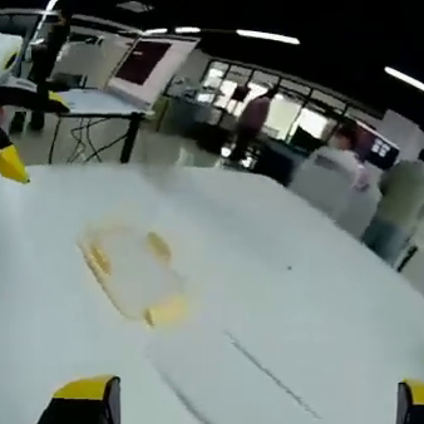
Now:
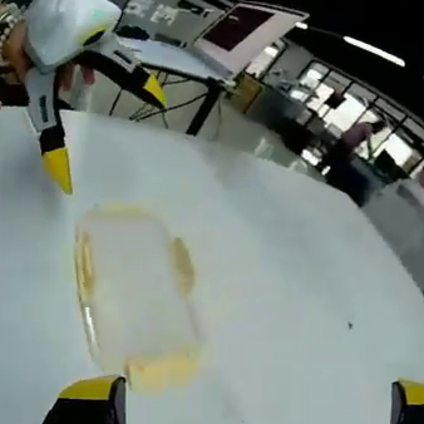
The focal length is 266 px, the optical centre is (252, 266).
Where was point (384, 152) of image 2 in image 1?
[299, 128]
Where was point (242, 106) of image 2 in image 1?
[156, 123]
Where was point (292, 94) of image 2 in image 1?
[199, 98]
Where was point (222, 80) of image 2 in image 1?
[143, 112]
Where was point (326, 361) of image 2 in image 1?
[279, 290]
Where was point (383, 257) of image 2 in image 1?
[311, 217]
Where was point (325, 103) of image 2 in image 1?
[232, 98]
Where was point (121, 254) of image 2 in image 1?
[115, 251]
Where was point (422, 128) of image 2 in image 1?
[330, 96]
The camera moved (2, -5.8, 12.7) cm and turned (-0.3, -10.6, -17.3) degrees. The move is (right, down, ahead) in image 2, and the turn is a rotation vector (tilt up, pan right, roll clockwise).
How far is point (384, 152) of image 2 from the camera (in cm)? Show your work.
Match in image 1: (299, 128)
Lens distortion: too large to triangulate
Depth ≈ 437.1 cm
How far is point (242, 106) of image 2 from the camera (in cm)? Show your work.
Match in image 1: (156, 123)
Lens distortion: too large to triangulate
Depth ≈ 465.5 cm
